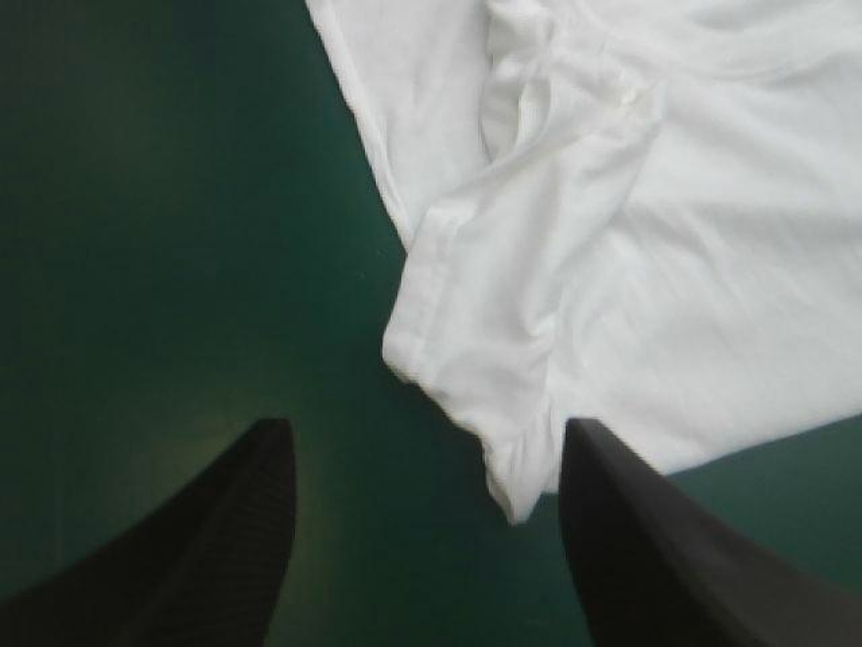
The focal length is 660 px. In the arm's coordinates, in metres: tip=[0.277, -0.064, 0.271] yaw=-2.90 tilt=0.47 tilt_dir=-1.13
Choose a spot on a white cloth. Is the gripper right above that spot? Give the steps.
White cloth: at (641, 266)
Going straight down, the gripper lands at: (468, 401)
Gap right in the picture ≈ 0.078 m
Gap up in the picture ≈ 0.057 m
Picture right, in the arm's axes = (cos(yaw), sin(yaw)) = (cos(-2.90), sin(-2.90)) = (-0.971, -0.239)
Picture up, in the arm's axes = (-sin(yaw), cos(yaw)) = (0.239, -0.971)
Move = gap right × picture right + gap up × picture up = 0.078 × (-0.971, -0.239) + 0.057 × (0.239, -0.971) = (-0.062, -0.074) m
New position = tip + move = (0.277, -0.064) + (-0.062, -0.074) = (0.215, -0.138) m
Distance to move = √((-0.062)² + (-0.074)²) = 0.097 m
Lined up (within 0.02 m)? 0.097 ≥ 0.02, so no
